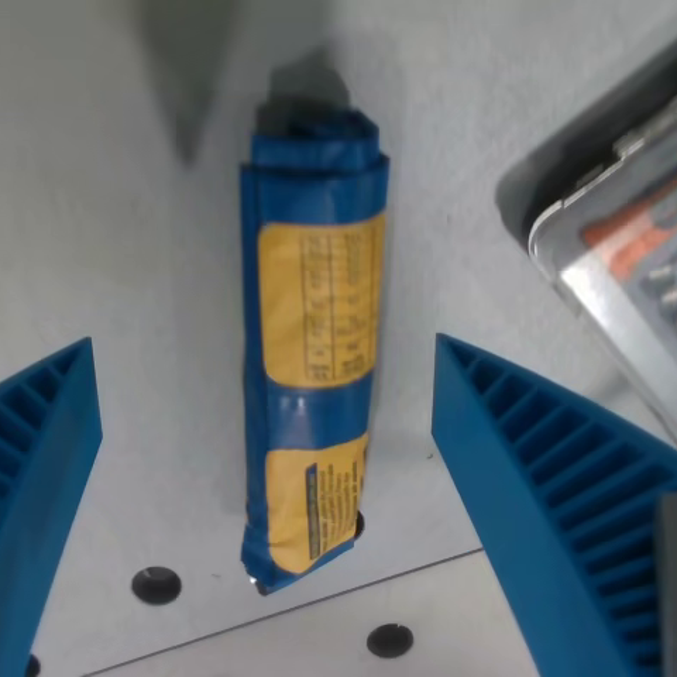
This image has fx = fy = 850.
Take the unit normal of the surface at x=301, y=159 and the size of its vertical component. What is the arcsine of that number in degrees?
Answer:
64
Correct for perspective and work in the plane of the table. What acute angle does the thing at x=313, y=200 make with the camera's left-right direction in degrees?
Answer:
87
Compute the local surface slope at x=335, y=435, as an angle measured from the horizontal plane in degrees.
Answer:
13
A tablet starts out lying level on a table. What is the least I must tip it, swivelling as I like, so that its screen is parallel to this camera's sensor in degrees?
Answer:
28
